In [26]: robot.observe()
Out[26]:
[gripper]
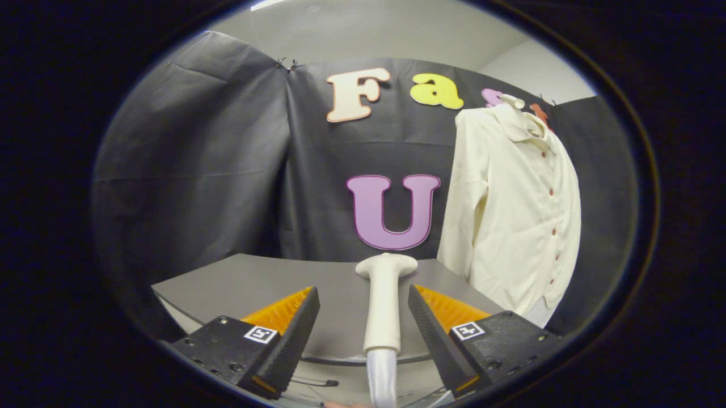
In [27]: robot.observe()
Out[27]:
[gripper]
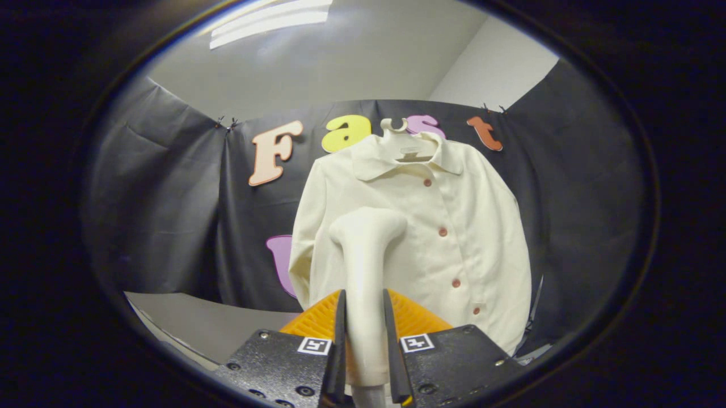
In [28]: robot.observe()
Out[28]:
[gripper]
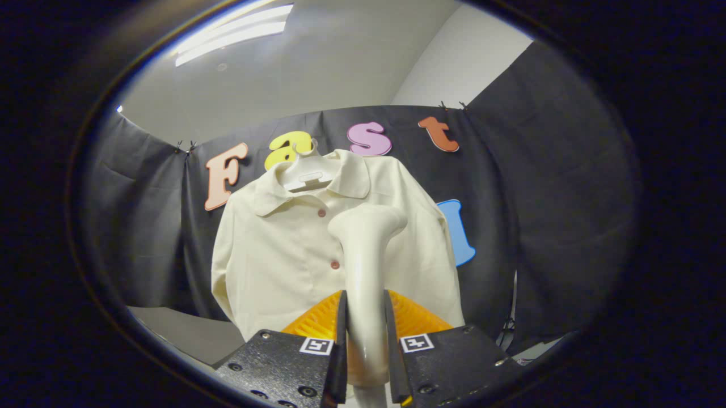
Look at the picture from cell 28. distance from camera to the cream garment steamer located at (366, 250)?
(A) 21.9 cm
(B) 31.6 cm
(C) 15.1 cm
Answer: (C)
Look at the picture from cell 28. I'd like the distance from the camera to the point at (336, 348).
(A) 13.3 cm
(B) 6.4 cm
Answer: (B)
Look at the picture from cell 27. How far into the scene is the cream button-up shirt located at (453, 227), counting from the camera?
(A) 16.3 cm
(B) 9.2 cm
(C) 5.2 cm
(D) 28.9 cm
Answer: (D)
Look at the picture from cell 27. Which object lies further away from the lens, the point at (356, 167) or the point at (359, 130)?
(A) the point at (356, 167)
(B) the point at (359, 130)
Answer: (B)
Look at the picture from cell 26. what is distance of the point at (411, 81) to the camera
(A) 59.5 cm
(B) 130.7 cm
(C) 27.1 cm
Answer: (A)
